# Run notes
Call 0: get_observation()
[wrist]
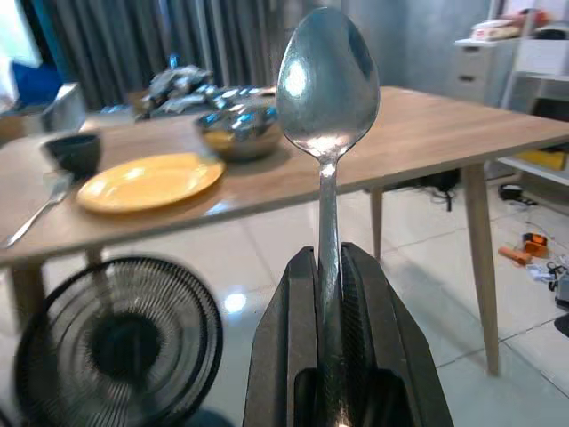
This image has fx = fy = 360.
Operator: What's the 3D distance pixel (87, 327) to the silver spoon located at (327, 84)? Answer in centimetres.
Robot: 55.5 cm
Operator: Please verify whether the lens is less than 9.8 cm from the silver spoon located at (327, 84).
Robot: No
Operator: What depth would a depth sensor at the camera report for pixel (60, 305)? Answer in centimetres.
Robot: 52.0 cm
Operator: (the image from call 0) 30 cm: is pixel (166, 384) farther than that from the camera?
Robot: Yes
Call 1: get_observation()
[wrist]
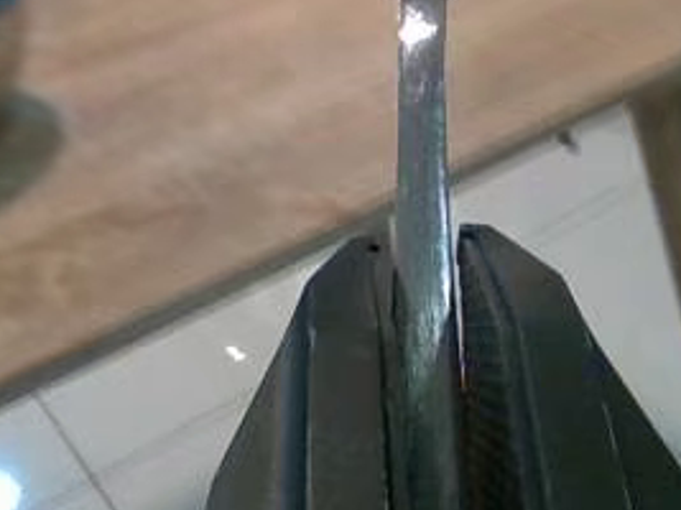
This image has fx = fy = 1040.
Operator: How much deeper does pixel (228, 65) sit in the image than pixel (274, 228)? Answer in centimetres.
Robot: 12.9 cm
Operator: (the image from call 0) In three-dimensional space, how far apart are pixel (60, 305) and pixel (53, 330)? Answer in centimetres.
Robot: 3.5 cm
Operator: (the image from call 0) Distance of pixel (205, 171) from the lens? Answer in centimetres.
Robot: 53.5 cm
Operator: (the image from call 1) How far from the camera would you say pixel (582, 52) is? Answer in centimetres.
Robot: 50.4 cm
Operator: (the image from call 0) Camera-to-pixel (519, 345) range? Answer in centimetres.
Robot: 98.5 cm
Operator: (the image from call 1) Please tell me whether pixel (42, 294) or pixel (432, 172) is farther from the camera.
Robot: Pixel (42, 294)
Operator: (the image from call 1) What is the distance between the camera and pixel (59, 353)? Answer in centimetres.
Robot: 34.8 cm
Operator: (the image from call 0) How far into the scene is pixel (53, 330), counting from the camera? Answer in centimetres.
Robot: 51.4 cm
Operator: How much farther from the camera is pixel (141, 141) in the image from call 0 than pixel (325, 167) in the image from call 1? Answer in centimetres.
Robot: 33.6 cm
